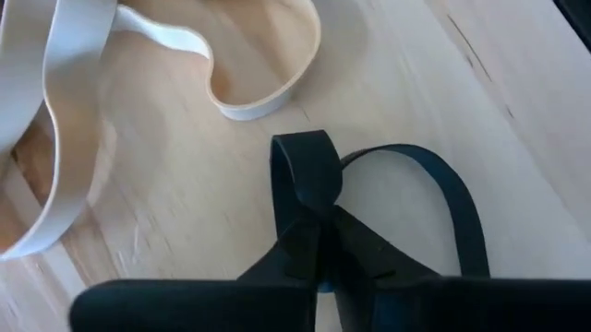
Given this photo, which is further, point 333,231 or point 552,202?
point 552,202

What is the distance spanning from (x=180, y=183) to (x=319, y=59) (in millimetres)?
74

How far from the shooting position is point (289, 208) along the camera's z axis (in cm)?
11.1

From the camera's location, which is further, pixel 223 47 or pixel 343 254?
pixel 223 47

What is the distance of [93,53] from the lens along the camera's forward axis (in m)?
0.109

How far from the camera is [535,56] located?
128 millimetres

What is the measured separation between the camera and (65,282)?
109 mm

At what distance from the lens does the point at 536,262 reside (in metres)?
0.120

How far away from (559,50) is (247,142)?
0.141m

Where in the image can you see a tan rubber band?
(259,88)

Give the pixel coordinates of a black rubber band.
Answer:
(457, 197)

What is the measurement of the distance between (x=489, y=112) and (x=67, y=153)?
160 millimetres

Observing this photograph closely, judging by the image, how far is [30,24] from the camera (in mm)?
94

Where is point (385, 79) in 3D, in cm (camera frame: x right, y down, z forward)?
(3.6, -3.7, 12.3)

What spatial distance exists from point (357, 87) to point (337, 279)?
0.076 m

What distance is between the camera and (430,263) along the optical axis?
0.117 meters

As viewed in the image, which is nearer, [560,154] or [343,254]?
[343,254]

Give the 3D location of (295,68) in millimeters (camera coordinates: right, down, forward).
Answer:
(-1, -40, 120)

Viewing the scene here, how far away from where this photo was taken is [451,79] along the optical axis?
0.125m
